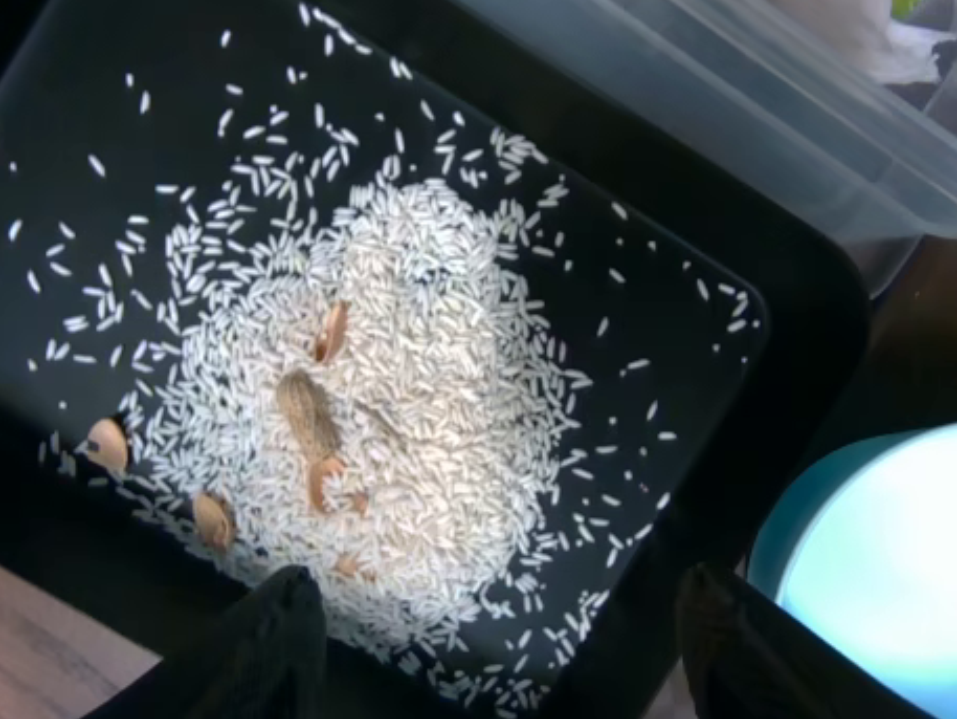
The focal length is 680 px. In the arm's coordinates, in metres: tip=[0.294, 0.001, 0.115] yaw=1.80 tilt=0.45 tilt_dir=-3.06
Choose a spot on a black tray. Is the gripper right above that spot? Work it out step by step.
Black tray: at (45, 527)
Going straight down, the gripper lands at: (464, 463)
Error right in the picture: about -0.120 m
Error up in the picture: about -0.017 m
Picture right, in the arm's axes = (cos(yaw), sin(yaw)) = (cos(1.80), sin(1.80)) = (-0.227, 0.974)
Picture up, in the arm's axes = (-sin(yaw), cos(yaw)) = (-0.974, -0.227)
Move = error right * picture right + error up * picture up = -0.120 * (-0.227, 0.974) + (-0.017) * (-0.974, -0.227) = (0.044, -0.113) m
Target = tip + move = (0.294, 0.001) + (0.044, -0.113) = (0.338, -0.112) m
Distance to move = sqrt(0.044^2 + (-0.113)^2) = 0.121 m
Lined up (within 0.02 m)? 0.121 >= 0.02, so no
